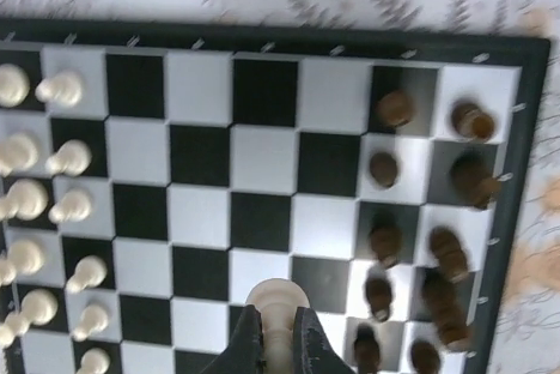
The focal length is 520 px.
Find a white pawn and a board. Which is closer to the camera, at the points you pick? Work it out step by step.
White pawn: at (89, 272), depth ≈ 27.9 cm
Board: at (226, 124), depth ≈ 25.1 cm
Comparison: 25.1 < 27.9
Closer: board
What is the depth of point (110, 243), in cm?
28.0
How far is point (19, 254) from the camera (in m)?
0.280
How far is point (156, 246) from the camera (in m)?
0.277
